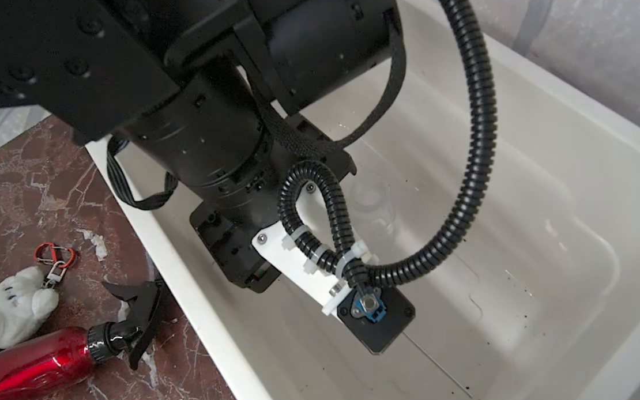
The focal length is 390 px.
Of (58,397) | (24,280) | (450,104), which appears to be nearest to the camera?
(450,104)

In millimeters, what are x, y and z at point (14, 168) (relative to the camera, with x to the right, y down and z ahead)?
(-384, -36, 493)

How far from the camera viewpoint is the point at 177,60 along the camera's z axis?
0.14 meters

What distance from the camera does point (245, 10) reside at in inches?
5.35

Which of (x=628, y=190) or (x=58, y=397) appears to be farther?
(x=58, y=397)

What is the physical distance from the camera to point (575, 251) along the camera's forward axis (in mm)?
272

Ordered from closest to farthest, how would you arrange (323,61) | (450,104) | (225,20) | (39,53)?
1. (39,53)
2. (225,20)
3. (323,61)
4. (450,104)

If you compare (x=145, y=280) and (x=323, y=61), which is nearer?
(x=323, y=61)

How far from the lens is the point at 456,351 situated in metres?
0.32

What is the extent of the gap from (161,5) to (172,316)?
0.30 m

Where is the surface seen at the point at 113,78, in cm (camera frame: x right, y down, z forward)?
(-6.3, -3.5, 12.1)

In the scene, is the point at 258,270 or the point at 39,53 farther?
the point at 258,270

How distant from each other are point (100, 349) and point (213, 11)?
1.027ft

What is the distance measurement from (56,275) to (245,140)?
34.7 cm

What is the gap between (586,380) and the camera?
16.2 centimetres

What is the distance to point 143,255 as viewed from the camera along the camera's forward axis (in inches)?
16.19

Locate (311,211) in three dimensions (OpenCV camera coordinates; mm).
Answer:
(-5, 7, 226)

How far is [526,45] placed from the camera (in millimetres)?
454

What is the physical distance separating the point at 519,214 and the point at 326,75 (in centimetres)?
21.0

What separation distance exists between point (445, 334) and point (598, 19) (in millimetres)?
316

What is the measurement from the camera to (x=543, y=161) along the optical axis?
25.4 centimetres

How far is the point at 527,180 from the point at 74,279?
0.44 metres

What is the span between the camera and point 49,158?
49.2cm
